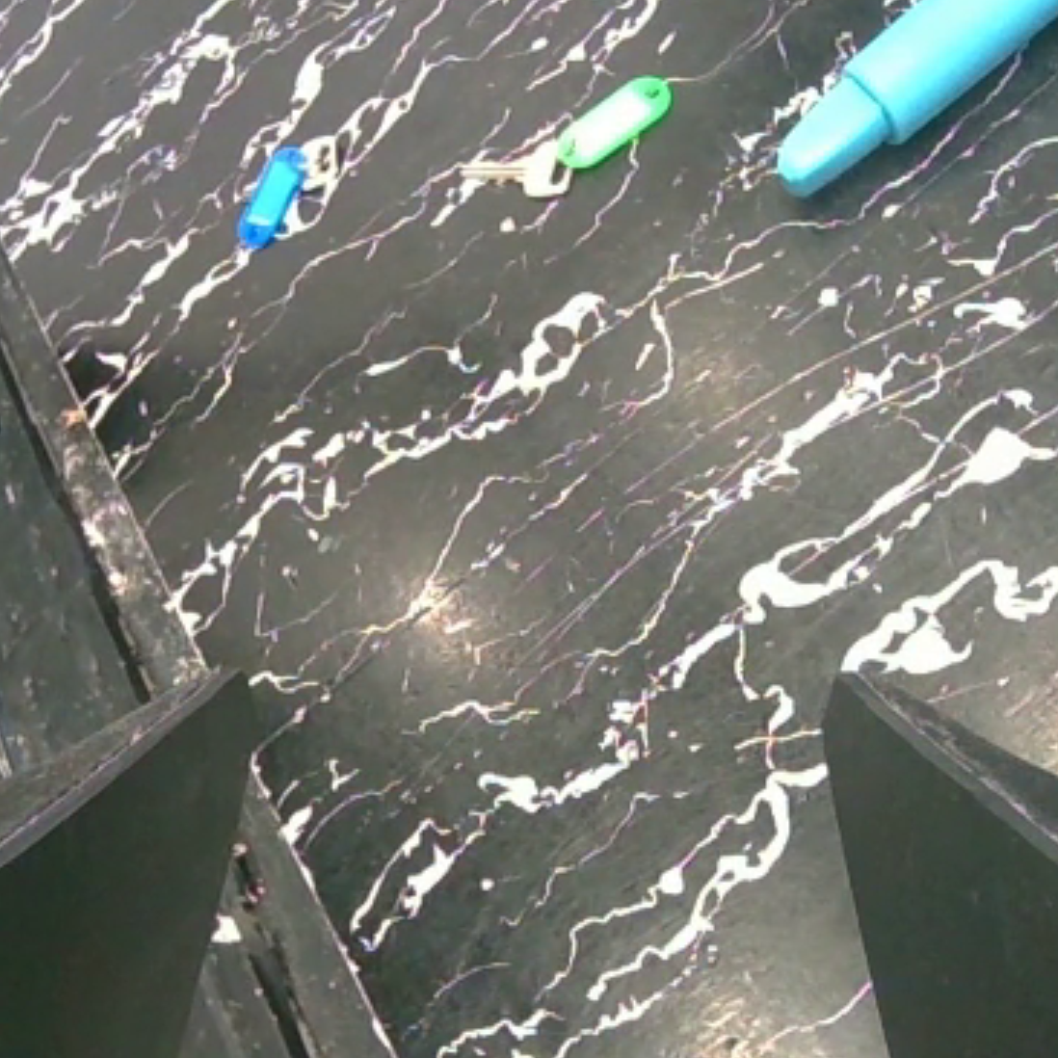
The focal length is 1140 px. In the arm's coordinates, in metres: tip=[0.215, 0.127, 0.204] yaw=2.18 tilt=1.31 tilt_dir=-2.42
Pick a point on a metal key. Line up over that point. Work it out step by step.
Metal key: at (542, 177)
Spot straight below the gripper: (824, 888)
Gap right in the picture ~ -0.081 m
Gap up in the picture ~ 0.274 m
Picture right, in the arm's axes = (cos(yaw), sin(yaw)) = (cos(2.18), sin(2.18)) = (-0.572, 0.820)
Picture up, in the arm's axes = (-sin(yaw), cos(yaw)) = (-0.820, -0.572)
Move = gap right * picture right + gap up * picture up = -0.081 * (-0.572, 0.820) + 0.274 * (-0.820, -0.572) = (-0.178, -0.223) m
Target = tip + move = (0.215, 0.127) + (-0.178, -0.223) = (0.037, -0.096) m
Distance to move = sqrt((-0.178)**2 + (-0.223)**2) = 0.285 m
Lined up before the move (within 0.02 m)? 0.285 >= 0.02, so no
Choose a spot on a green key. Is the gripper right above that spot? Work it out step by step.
Green key: at (614, 125)
Spot straight below the gripper: (824, 888)
Gap right in the picture ~ -0.049 m
Gap up in the picture ~ 0.283 m
Picture right, in the arm's axes = (cos(yaw), sin(yaw)) = (cos(2.18), sin(2.18)) = (-0.572, 0.820)
Picture up, in the arm's axes = (-sin(yaw), cos(yaw)) = (-0.820, -0.572)
Move = gap right * picture right + gap up * picture up = -0.049 * (-0.572, 0.820) + 0.283 * (-0.820, -0.572) = (-0.204, -0.202) m
Target = tip + move = (0.215, 0.127) + (-0.204, -0.202) = (0.011, -0.075) m
Distance to move = sqrt((-0.204)**2 + (-0.202)**2) = 0.287 m
Lined up (within 0.02 m)? 0.287 >= 0.02, so no
